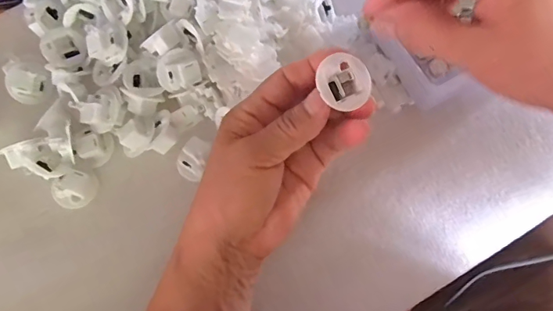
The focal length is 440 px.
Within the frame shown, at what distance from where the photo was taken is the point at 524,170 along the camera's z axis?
0.319m

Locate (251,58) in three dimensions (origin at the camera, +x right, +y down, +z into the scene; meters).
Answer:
(-0.017, -0.067, 0.304)

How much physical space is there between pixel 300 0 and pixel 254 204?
0.166 meters

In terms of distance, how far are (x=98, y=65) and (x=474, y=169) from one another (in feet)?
0.960

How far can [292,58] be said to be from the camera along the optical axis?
0.330m

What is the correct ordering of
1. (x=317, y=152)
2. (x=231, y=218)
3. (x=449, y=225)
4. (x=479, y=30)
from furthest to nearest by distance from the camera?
(x=449, y=225) → (x=317, y=152) → (x=231, y=218) → (x=479, y=30)

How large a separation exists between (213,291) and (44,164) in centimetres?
16.2

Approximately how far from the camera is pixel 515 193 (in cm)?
31.7

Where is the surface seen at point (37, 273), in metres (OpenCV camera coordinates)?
(-0.169, 0.084, 0.308)

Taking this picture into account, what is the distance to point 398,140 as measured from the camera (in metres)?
0.324

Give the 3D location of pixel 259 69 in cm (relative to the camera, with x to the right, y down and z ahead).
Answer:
(-1.2, -6.0, 30.7)

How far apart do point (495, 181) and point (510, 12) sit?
0.167 metres

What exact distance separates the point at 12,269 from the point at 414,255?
28.2cm

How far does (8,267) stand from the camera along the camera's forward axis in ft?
1.001

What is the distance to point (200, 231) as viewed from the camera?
0.251 m

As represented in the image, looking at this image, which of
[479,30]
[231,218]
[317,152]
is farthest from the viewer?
[317,152]

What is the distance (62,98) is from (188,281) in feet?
0.584

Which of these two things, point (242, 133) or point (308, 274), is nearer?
point (242, 133)

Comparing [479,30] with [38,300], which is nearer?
[479,30]

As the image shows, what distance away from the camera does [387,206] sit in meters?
0.309

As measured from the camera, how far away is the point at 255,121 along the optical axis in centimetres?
26.6

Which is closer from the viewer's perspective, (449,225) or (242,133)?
(242,133)

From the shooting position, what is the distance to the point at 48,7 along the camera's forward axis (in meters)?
0.359
